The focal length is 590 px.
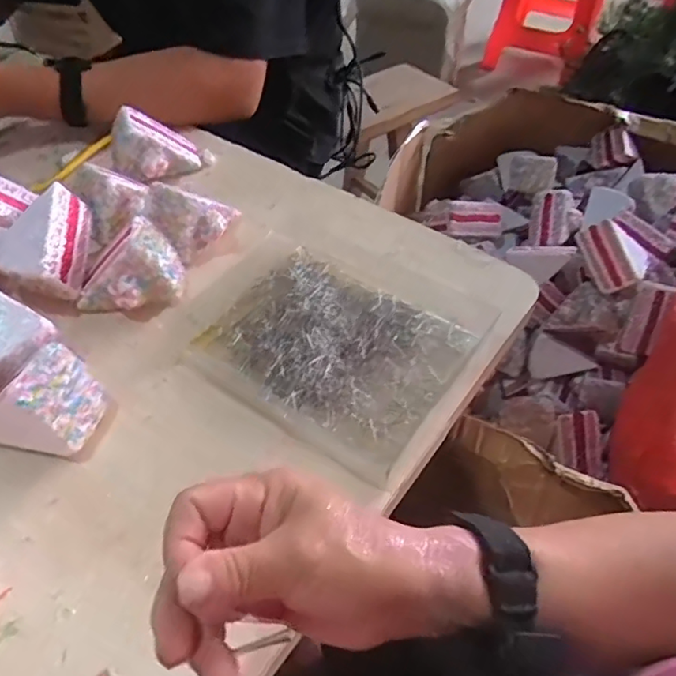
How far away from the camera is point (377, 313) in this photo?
0.514m

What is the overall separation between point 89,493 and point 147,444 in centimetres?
5.0

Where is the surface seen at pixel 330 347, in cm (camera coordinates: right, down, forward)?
(-0.6, 0.7, 47.6)

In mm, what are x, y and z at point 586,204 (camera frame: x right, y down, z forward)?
(435, -234, 1041)

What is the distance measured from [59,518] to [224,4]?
711mm

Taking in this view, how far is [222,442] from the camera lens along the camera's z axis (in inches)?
17.13

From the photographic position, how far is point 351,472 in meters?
0.420

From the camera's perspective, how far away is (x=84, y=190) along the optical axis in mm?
558

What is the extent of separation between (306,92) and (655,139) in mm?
751

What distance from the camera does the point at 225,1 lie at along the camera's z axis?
0.806 m

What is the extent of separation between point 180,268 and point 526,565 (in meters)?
0.388

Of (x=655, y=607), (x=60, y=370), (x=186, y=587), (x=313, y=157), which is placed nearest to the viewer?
(x=186, y=587)

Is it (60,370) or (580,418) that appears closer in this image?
(60,370)

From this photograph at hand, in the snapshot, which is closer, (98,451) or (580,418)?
(98,451)

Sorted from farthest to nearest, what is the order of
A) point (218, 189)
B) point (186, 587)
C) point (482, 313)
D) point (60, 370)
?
point (218, 189)
point (482, 313)
point (60, 370)
point (186, 587)

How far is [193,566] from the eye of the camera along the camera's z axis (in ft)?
0.783

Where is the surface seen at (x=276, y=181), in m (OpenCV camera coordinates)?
(-0.069, -0.174, 0.662)

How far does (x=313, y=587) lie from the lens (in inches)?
9.54

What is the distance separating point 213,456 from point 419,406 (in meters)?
0.159

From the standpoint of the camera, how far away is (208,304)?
1.822 feet

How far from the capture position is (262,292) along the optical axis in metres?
0.513

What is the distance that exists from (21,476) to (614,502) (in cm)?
48.6

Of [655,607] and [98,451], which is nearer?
[655,607]
